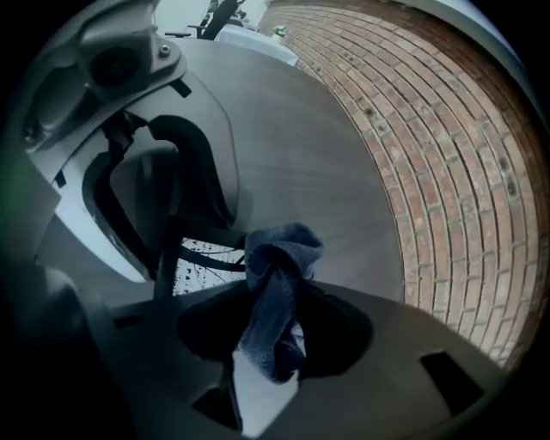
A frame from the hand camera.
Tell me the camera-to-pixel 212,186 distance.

8.5 cm from the camera.

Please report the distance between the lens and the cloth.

8.7 cm, roughly.

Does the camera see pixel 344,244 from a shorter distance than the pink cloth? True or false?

I don't see any pink cloth in this image.

